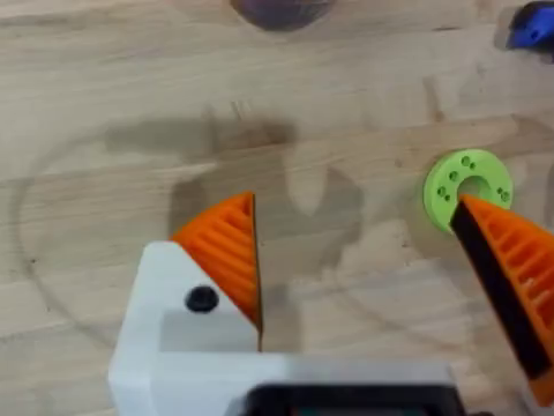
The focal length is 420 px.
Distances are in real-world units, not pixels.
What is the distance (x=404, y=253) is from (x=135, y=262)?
10.95 inches

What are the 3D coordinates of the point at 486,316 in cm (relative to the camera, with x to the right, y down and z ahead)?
(23.5, 12.2, 48.7)

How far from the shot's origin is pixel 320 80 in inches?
15.91

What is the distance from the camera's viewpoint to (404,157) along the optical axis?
0.436m

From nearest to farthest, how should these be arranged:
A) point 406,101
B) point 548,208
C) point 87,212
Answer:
point 87,212 < point 406,101 < point 548,208

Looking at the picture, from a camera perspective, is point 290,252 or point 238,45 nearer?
point 238,45

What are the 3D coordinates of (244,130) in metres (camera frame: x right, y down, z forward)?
(-0.032, -0.074, 0.399)

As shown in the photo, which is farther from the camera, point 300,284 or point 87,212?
point 300,284

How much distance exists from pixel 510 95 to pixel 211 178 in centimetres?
31.7

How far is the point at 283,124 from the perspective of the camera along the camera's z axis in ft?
1.329

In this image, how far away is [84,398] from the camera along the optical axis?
42.0 cm

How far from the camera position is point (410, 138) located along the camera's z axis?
17.04 inches

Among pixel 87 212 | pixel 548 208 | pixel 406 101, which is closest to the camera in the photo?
pixel 87 212

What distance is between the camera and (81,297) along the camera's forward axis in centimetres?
39.8

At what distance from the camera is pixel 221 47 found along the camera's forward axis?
0.380 metres

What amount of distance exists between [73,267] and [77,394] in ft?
0.451

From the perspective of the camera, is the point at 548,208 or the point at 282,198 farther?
the point at 548,208

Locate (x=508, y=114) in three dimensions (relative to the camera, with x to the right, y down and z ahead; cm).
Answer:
(23.8, -9.6, 44.9)

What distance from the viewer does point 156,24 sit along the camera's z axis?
365mm

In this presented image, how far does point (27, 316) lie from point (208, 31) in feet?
1.040

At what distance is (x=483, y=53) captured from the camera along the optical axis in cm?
43.1

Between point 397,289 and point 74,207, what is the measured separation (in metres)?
0.340

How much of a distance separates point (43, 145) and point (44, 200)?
5.0 centimetres
